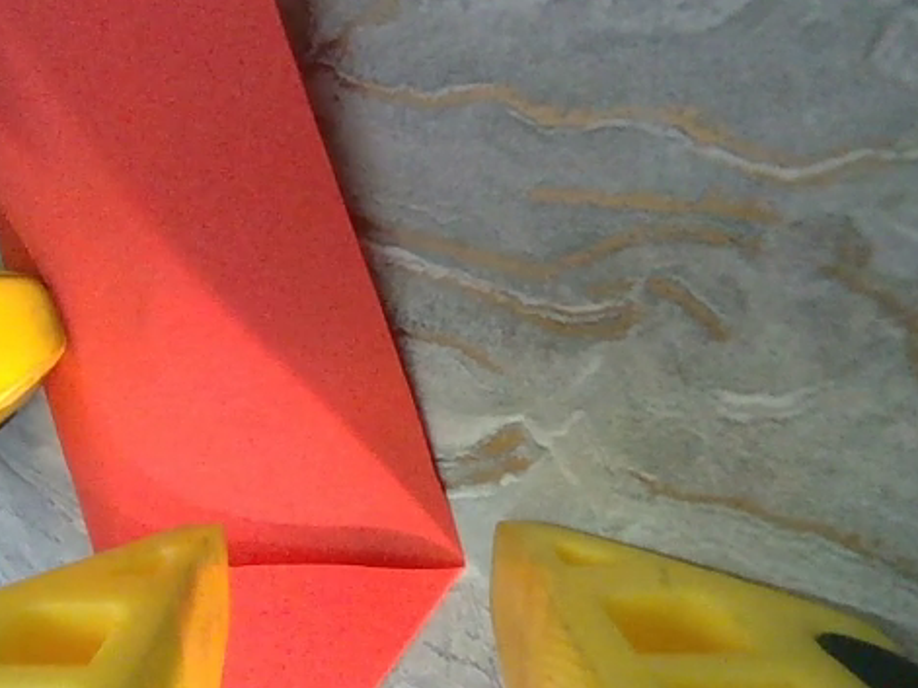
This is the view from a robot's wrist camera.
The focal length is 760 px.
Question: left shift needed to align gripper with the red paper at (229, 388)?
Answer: Yes.

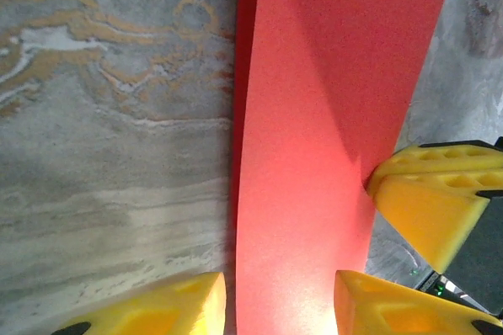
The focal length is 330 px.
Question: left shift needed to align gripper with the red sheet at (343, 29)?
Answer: No.

